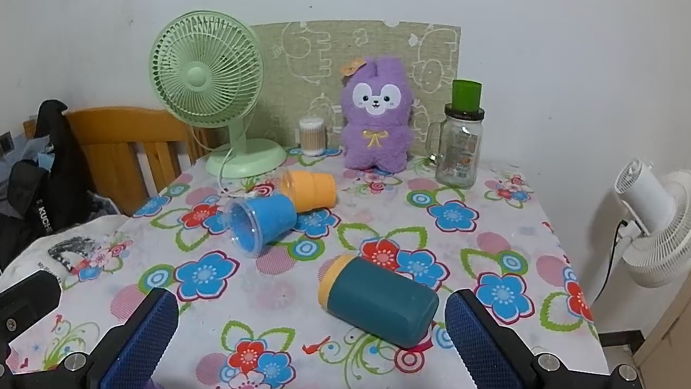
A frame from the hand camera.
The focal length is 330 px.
<question>What gripper opening do I need for the purple plush toy at pixel (376,95) (cm)? A rough figure will do.</question>
<answer>12 centimeters</answer>
<question>Along whichever side is longest, how long is the blue cup at pixel (255,222) (cm)? A rough figure will do.</question>
<answer>10 centimeters</answer>
<question>Is the blue cup at pixel (255,222)'s width under 10 centimeters? True or false?</question>
<answer>true</answer>
